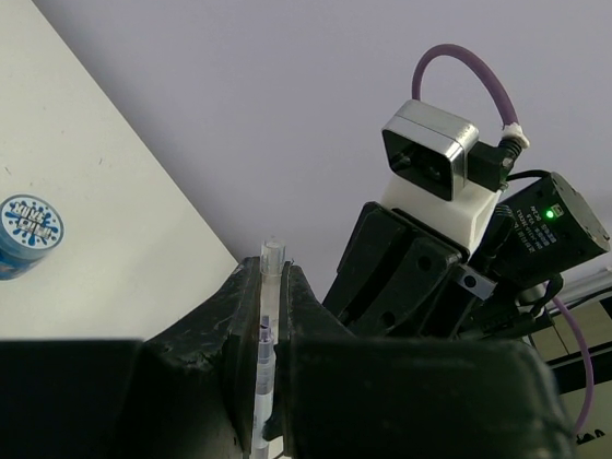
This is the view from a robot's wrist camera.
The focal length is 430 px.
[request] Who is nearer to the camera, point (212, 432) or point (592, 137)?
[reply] Point (212, 432).
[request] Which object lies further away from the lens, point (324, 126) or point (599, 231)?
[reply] Point (324, 126).
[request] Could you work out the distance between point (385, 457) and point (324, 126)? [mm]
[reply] 719 millimetres.
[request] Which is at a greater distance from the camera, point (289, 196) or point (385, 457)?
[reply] Point (289, 196).
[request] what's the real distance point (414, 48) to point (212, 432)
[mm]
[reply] 683 millimetres.
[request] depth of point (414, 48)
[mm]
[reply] 647 millimetres.
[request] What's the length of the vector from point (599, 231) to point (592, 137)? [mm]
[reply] 481 millimetres.
